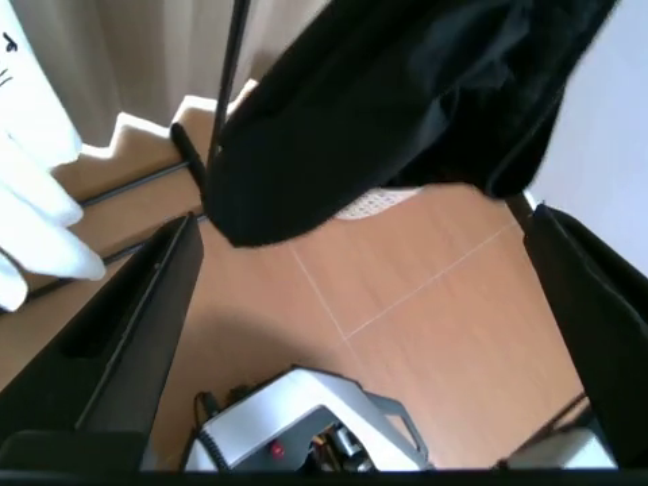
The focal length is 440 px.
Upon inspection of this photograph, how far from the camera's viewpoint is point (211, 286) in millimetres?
1228

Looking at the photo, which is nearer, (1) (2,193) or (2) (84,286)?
(1) (2,193)

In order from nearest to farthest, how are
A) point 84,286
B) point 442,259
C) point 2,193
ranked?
point 2,193 < point 84,286 < point 442,259

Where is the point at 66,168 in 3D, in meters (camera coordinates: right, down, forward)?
(-0.685, -0.200, 1.183)

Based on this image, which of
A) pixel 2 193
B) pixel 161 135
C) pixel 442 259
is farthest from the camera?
pixel 442 259

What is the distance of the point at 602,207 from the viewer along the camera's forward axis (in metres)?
1.352

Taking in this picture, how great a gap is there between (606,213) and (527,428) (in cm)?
73.0

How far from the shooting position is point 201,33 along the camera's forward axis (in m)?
1.066

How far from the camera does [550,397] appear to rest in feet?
4.821

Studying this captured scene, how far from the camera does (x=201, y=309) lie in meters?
1.204

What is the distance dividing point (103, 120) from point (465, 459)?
1.377 m

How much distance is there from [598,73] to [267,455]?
4.228 feet

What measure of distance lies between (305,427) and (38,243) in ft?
2.171

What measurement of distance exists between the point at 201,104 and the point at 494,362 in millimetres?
1242

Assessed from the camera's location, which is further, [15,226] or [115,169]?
[115,169]

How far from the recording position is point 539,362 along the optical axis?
4.908 feet

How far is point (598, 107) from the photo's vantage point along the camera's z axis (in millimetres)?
1231

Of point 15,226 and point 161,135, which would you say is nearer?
point 15,226

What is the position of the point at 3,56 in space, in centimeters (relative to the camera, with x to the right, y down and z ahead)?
(-40.9, -23.9, 56.7)

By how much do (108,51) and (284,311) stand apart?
77.4 cm

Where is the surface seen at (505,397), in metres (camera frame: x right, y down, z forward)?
(0.589, 0.503, 1.420)

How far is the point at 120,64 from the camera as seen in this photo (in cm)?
102.9

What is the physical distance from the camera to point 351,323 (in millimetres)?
1326
